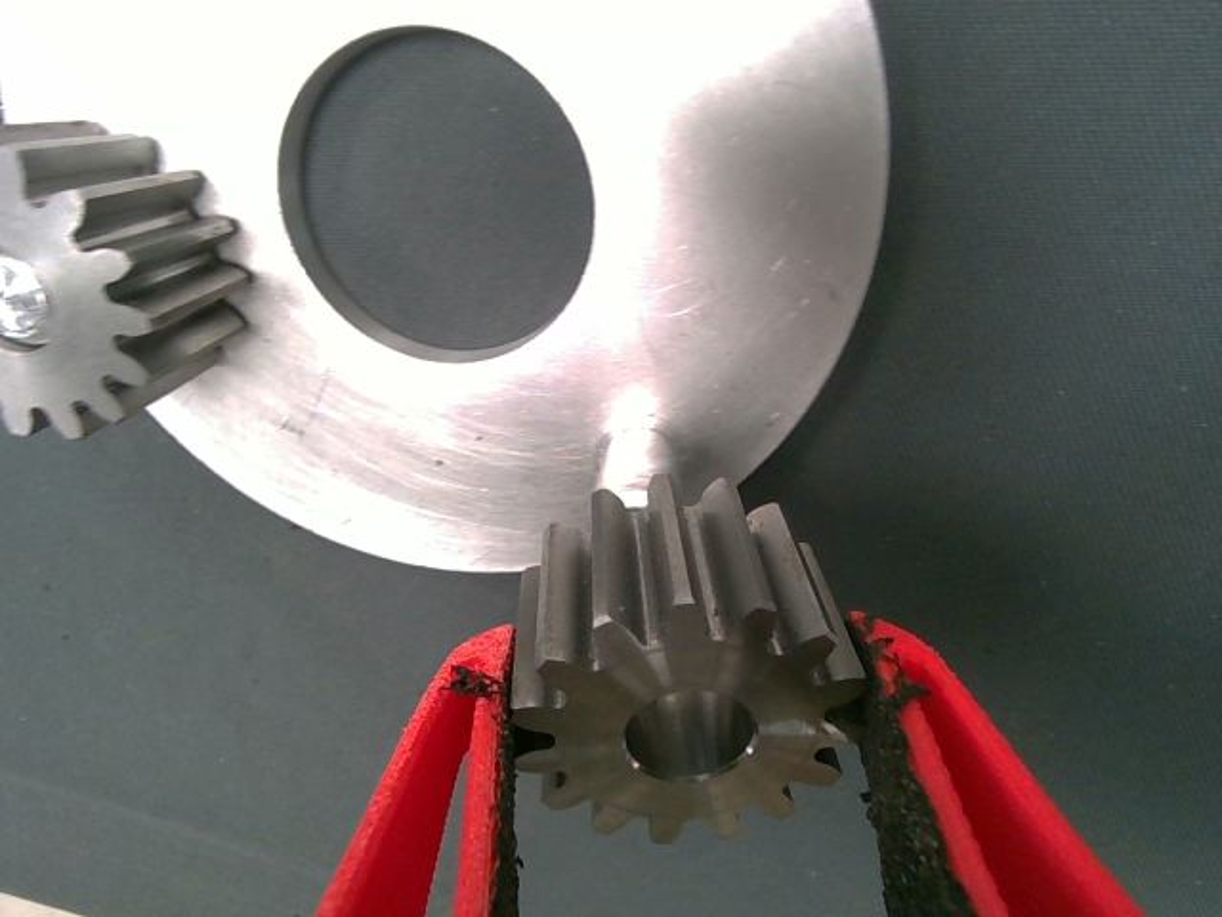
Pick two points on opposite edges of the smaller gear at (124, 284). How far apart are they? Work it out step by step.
Physical span ≈ 4.1 cm
Opposite edges: (124, 136), (124, 417)
Span in pixels = 417 − 136 = 281 px
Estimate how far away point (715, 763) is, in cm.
8.9
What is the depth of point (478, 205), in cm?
12.0
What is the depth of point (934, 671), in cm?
7.8
